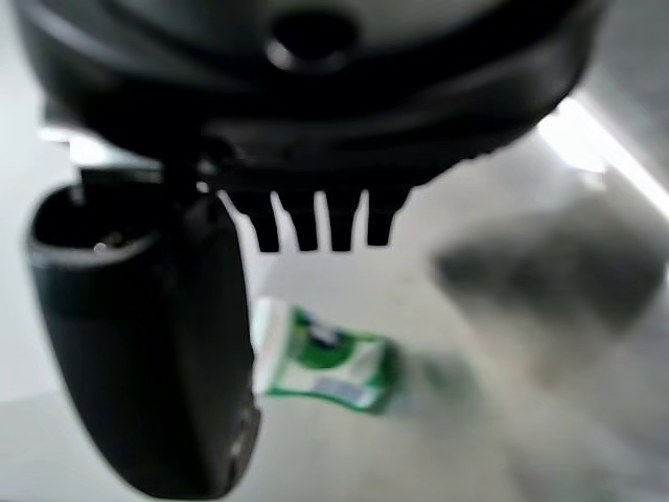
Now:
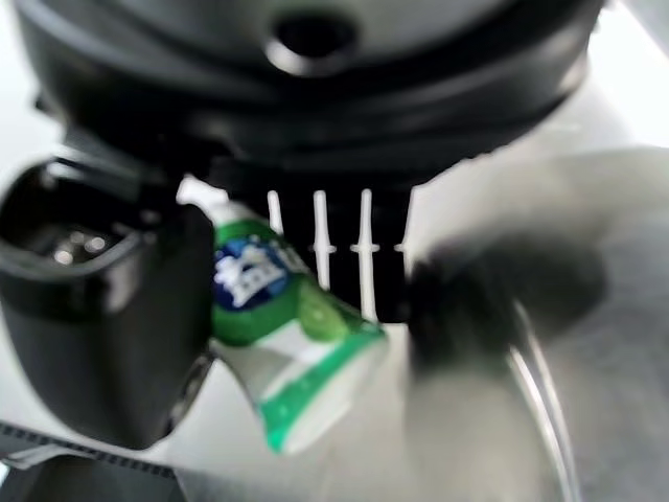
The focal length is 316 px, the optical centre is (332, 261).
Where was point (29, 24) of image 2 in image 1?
on the gripper
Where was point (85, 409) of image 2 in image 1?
on the gripper
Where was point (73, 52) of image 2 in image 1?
on the gripper
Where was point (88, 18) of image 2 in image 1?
on the gripper
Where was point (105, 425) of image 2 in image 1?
on the gripper
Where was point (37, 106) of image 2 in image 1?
on the gripper
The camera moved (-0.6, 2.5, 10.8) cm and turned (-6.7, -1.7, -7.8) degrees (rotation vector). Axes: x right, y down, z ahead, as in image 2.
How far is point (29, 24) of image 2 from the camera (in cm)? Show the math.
Match in image 1: it moves with the camera, so can't triangulate
Estimated depth ≈ 4.3 cm
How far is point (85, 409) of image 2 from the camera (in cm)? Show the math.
Match in image 1: it moves with the camera, so can't triangulate
Estimated depth ≈ 6.1 cm
